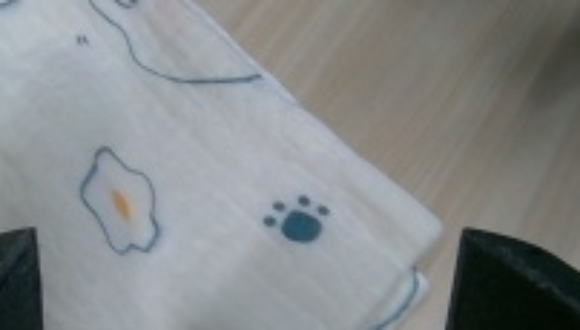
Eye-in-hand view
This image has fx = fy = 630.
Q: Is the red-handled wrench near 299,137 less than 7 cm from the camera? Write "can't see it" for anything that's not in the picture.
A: can't see it
